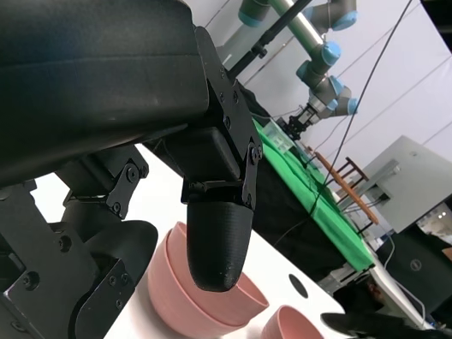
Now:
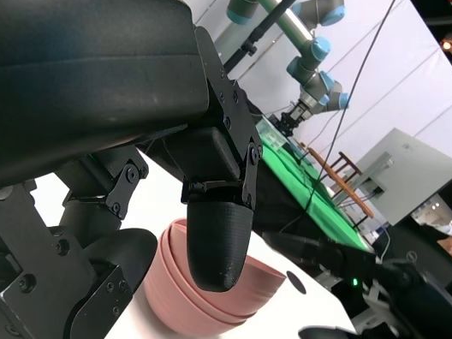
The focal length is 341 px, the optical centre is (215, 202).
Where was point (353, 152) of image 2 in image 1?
[361, 158]
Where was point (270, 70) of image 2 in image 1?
[279, 73]
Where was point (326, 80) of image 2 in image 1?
[335, 85]
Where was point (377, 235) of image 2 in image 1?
[381, 242]
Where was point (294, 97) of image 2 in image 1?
[303, 101]
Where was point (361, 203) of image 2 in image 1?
[367, 209]
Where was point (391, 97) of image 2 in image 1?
[400, 104]
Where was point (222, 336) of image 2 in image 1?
[222, 338]
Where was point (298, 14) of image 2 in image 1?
[309, 18]
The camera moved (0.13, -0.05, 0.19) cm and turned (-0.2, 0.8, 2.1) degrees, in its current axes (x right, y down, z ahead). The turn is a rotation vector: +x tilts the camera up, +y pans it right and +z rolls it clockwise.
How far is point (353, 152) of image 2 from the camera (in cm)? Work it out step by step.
In image 1: (361, 158)
Lens distortion: small
Without the rotation = (361, 158) rotated by (0.2, -0.8, -2.1) degrees = (354, 152)
Shift in x = 354 - 353 = 1 px, too small to triangulate
Depth ~ 235.7 cm
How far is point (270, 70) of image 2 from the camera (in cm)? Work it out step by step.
In image 1: (279, 73)
Lens distortion: small
Without the rotation = (279, 73) rotated by (0.2, -0.8, -2.1) degrees = (269, 70)
Shift in x = 269 - 270 = -1 px, too small to triangulate
Depth ~ 201.4 cm
